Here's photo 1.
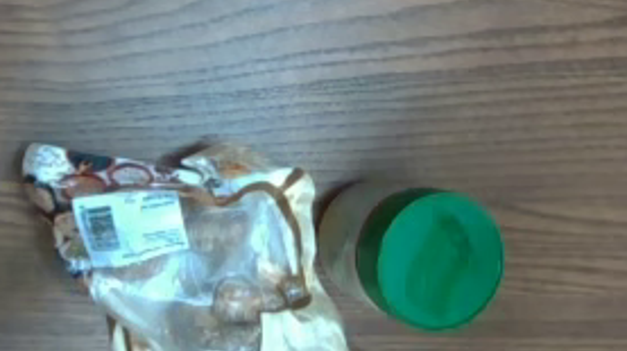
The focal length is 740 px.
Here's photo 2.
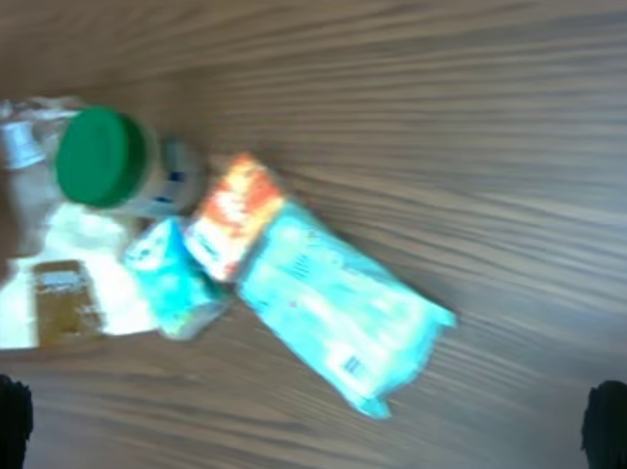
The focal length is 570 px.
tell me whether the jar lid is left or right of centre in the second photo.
left

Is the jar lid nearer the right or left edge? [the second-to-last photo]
right

